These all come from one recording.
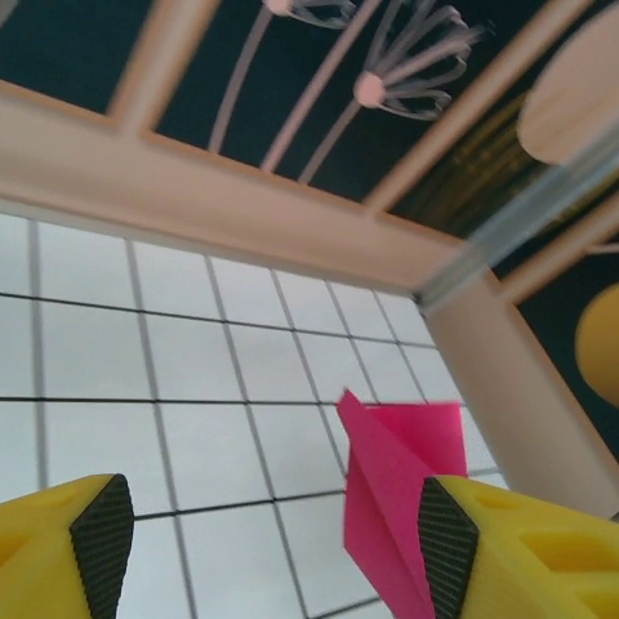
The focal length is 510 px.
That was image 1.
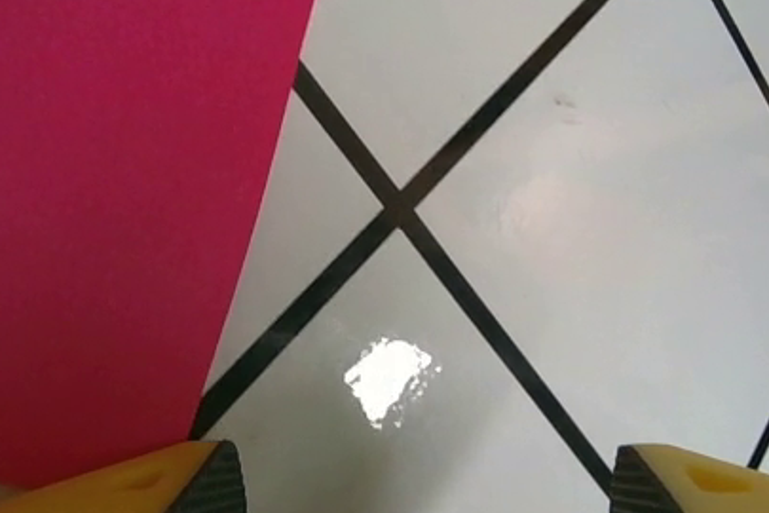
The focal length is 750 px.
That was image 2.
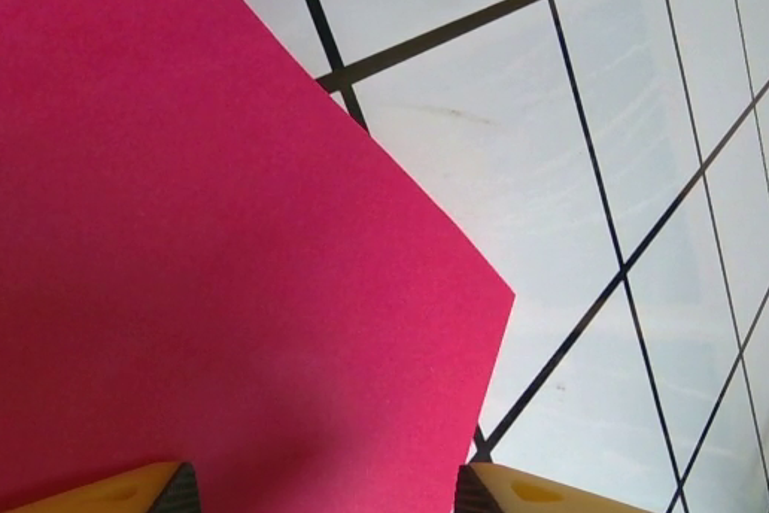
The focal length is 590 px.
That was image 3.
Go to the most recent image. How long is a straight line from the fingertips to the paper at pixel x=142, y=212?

About 5.3 cm.

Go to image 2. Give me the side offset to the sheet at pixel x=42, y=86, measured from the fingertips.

Left 4.7 cm.

